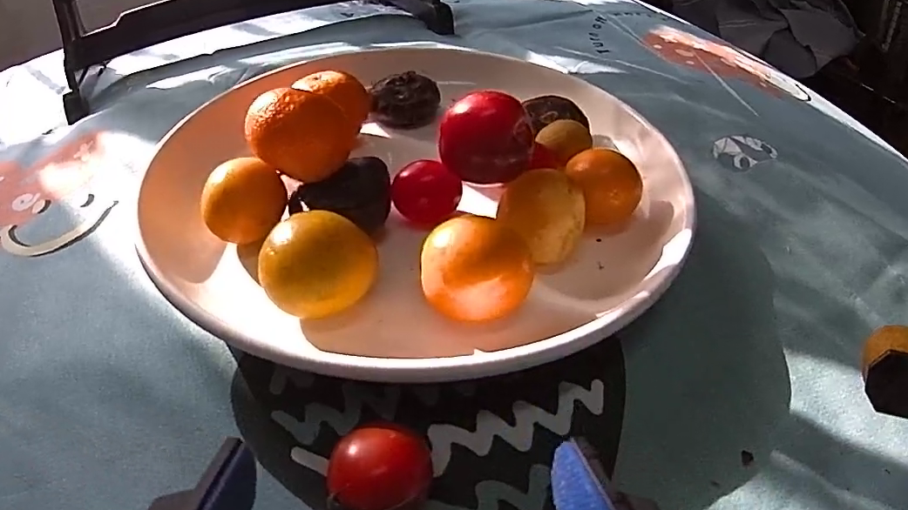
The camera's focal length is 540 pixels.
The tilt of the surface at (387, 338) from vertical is 85°.
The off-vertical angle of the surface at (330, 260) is 40°.
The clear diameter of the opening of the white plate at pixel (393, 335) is 25 cm.
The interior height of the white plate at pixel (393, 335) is 3 cm.
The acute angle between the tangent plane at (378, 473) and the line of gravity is 68°.
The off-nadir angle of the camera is 49°.
